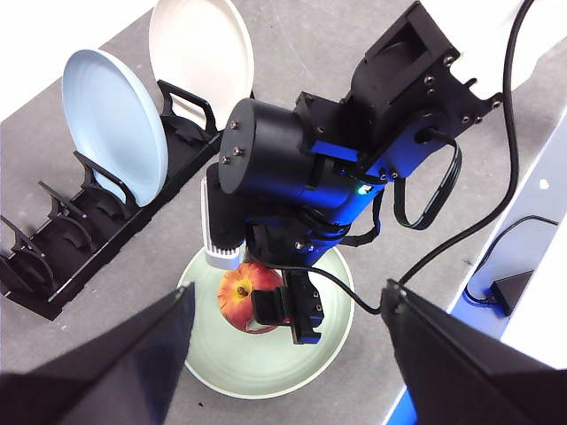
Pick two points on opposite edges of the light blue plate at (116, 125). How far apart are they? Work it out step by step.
Actual span: about 19.5 cm
Edges: (84, 50), (147, 204)
Span in pixels = sqrt((147 - 84)^2 + (204 - 50)^2) = 166 px
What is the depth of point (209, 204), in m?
0.281
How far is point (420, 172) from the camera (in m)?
0.521
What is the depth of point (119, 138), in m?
0.534
